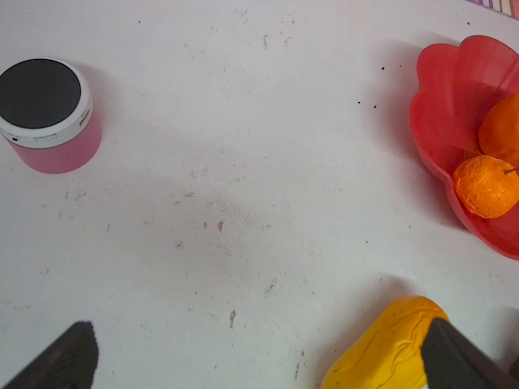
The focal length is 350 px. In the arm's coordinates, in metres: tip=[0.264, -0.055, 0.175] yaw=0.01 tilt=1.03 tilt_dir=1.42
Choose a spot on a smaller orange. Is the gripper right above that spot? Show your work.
Smaller orange: pixel (488, 187)
Going straight down, the gripper lands at: (186, 360)
Gap right in the image: about 0.253 m
Gap up in the image: about 0.123 m
Image right, in the arm's axes = (cos(yaw), sin(yaw)) = (cos(0.01), sin(0.01)) = (1.000, 0.010)
Image up, in the arm's axes = (-sin(yaw), cos(yaw)) = (-0.010, 1.000)
Move = gap right * image right + gap up * image up = 0.253 * (1.000, 0.010) + 0.123 * (-0.010, 1.000) = (0.252, 0.126) m
Target = tip + move = (0.264, -0.055) + (0.252, 0.126) = (0.516, 0.071) m
Length of the move = sqrt(0.252^2 + 0.126^2) = 0.282 m
Lined up (within 0.02 m)? 0.282 >= 0.02, so no
